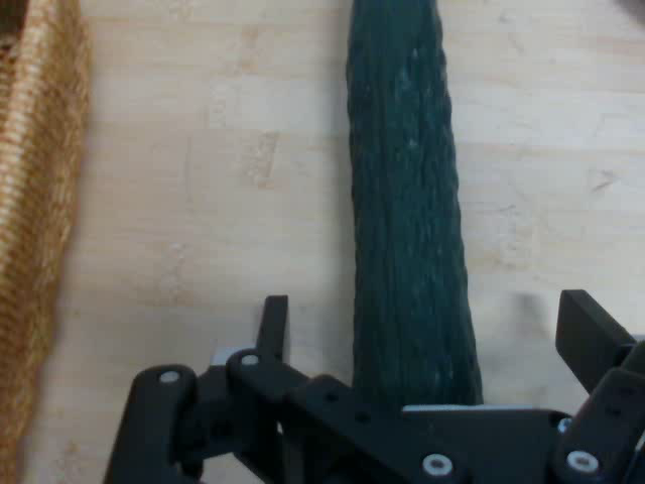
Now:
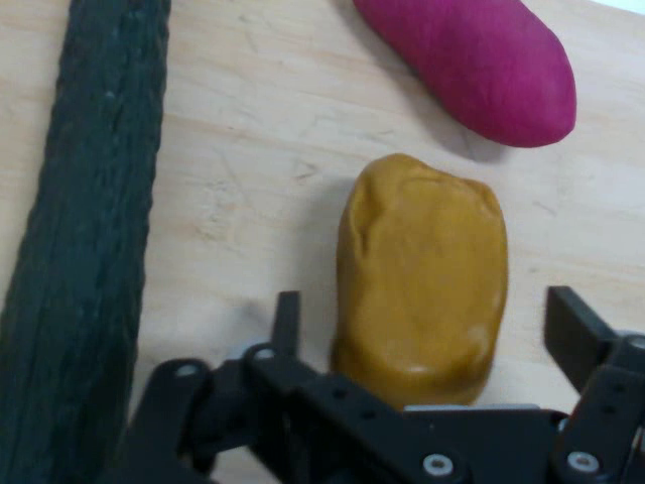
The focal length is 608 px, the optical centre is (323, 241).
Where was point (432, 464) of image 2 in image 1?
on the gripper
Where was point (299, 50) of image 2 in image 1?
[570, 43]
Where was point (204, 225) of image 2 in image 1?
[503, 255]
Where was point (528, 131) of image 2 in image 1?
out of view
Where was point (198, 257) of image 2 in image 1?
[504, 290]
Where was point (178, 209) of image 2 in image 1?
[474, 241]
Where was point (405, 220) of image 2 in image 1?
out of view
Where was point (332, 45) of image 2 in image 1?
[605, 29]
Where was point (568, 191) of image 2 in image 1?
out of view
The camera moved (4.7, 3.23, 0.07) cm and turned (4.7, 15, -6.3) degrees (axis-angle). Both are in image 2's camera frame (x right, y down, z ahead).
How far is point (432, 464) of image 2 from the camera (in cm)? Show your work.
In image 1: it moves with the camera, so can't triangulate
Depth ≈ 9.4 cm
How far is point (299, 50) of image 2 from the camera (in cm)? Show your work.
In image 1: (570, 43)
Lens distortion: small
Corrected for the turn = (570, 43) rotated by (-4.7, -15, 6.3) degrees = (411, 126)
Disparity in x = 411 - 299 = 112 px
Pixels from centre = 411 - 323 = 88 px
Depth = (focal length × move right - pixels from centre × move ahead) / disparity = (608 × 4.7 - 88 × 0.07) / 112 = (2857.6 - 6.16) / 112 = 2851.44 / 112 = 25.5 cm
